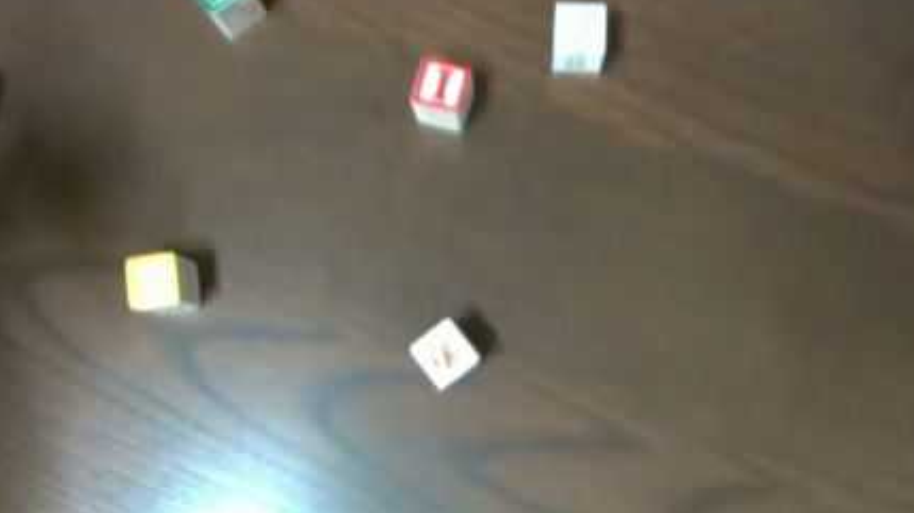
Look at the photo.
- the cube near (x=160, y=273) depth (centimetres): 40.4
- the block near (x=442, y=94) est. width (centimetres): 3.4
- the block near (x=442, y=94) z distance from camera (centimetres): 40.6
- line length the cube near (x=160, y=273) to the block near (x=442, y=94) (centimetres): 19.6
